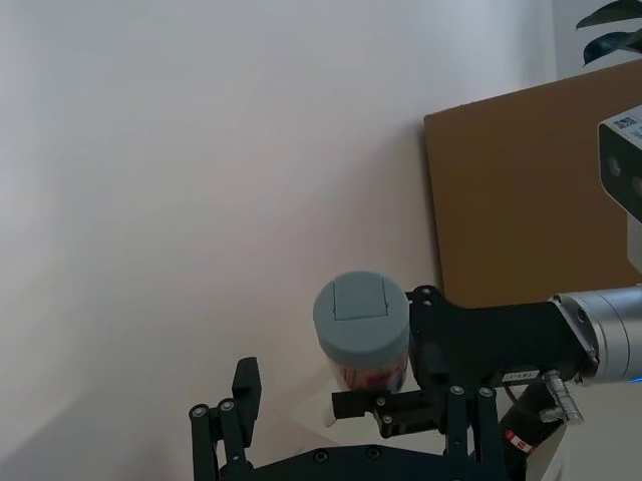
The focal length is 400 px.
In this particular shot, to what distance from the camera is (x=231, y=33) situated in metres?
0.546

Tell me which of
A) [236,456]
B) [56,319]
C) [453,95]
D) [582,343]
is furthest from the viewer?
[453,95]

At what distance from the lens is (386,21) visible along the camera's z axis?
805 millimetres

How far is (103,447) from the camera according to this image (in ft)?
1.396

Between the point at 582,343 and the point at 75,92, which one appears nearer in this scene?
the point at 582,343

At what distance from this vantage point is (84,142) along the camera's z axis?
41.9 cm

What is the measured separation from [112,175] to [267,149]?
224mm

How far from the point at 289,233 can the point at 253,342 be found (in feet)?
0.563

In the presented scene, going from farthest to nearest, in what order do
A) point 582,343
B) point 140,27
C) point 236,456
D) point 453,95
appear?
point 453,95 > point 140,27 > point 582,343 > point 236,456

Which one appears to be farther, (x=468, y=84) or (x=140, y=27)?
(x=468, y=84)

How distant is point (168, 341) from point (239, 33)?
16.83 inches

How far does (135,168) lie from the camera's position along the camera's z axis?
0.457 meters

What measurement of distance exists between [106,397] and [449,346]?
1.258 feet

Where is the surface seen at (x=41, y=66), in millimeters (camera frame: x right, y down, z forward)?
(-281, -168, 391)

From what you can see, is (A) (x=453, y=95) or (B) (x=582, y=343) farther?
(A) (x=453, y=95)

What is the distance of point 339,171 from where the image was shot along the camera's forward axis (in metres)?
0.703

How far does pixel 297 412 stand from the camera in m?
0.539

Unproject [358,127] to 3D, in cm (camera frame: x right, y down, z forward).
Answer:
(6.7, -20.0, 74.0)

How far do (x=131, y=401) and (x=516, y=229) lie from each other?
718 millimetres

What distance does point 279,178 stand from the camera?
1.994 ft

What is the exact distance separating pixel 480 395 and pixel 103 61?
1.585 ft

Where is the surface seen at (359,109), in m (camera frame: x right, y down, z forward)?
(0.069, -0.235, 0.742)

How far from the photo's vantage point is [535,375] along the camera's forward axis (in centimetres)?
23.7
